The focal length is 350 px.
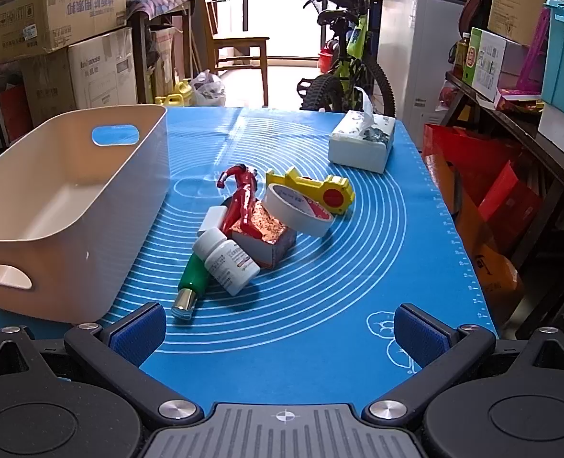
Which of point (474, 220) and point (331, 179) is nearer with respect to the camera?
point (331, 179)

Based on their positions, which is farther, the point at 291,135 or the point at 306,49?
the point at 306,49

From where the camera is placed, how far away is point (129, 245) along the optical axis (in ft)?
1.09

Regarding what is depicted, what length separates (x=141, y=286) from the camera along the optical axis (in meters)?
0.34

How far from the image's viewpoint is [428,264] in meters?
0.37

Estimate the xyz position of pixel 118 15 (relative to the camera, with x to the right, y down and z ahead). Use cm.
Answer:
(-60.3, -78.5, 104.1)

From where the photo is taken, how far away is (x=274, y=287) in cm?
34.3

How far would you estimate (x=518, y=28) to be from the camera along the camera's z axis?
774 millimetres

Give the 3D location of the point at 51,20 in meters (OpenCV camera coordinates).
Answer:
(-0.652, -0.586, 0.722)

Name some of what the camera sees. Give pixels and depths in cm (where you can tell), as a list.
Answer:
- bicycle (349, 65): 107.1 cm
- white pill bottle (230, 264): 31.2 cm
- small box (270, 242): 34.3 cm
- tape roll (299, 209)
- tissue box (364, 142): 50.8 cm

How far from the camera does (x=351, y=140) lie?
1.689ft

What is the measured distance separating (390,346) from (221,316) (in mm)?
152

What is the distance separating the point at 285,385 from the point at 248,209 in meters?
0.18

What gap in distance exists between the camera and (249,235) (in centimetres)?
34.5

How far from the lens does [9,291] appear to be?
9.91 inches

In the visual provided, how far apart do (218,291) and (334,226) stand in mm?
163

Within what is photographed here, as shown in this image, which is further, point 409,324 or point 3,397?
point 409,324

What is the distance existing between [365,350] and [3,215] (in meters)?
0.43
